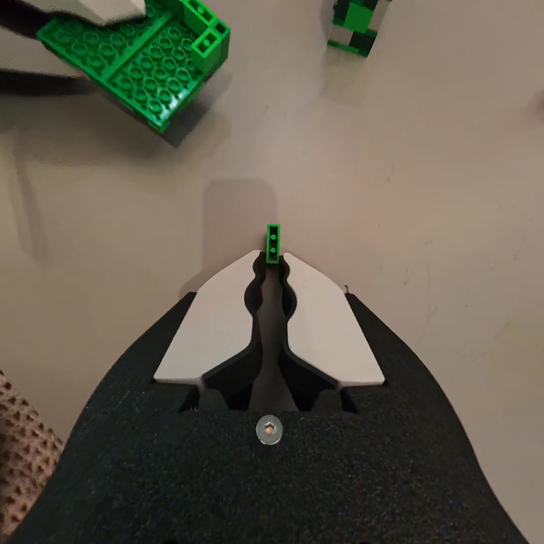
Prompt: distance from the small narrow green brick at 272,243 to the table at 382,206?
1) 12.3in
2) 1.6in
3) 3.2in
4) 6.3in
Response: 3)

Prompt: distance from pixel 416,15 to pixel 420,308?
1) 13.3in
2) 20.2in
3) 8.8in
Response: 3)

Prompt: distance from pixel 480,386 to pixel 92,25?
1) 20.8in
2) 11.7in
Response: 2)

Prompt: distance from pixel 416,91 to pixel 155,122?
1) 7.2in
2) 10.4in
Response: 1)

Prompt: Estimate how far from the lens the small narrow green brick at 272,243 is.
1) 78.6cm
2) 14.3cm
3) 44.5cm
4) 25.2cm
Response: 2)

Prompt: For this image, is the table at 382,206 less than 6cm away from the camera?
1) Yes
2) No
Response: 2)

